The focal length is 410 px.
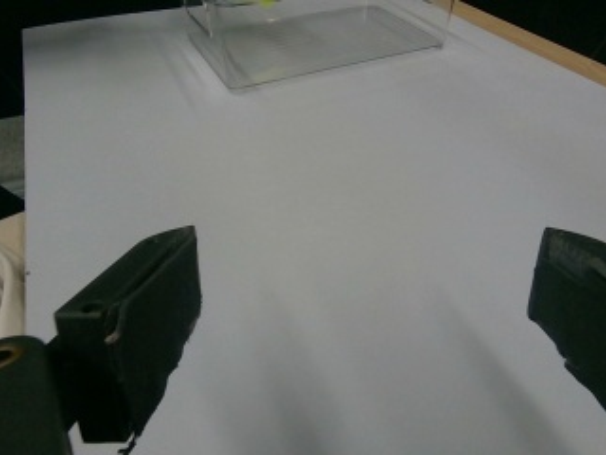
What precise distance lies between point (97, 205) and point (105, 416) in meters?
0.24

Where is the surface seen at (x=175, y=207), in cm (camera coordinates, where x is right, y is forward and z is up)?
(-8.4, 27.5, 1.3)

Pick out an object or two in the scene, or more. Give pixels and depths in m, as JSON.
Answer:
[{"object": "tray", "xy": [320, 36], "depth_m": 0.469}]

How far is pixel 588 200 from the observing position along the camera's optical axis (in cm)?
26.8

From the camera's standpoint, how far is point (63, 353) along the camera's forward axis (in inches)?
2.55

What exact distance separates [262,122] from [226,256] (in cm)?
14.6

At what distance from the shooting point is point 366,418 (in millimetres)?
176

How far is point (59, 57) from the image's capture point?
0.45 meters

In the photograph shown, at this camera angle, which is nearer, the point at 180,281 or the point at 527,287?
the point at 180,281

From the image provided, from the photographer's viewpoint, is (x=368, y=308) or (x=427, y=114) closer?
(x=368, y=308)

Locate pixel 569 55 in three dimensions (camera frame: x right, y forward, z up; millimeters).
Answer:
(304, 451, 196)

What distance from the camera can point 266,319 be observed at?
212 millimetres

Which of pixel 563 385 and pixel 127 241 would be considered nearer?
pixel 563 385

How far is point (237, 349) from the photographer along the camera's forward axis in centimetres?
20.1

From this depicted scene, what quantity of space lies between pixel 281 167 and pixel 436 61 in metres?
0.23

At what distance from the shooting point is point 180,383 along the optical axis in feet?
0.63

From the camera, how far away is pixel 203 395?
0.612 feet

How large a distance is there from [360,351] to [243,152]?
0.18 m
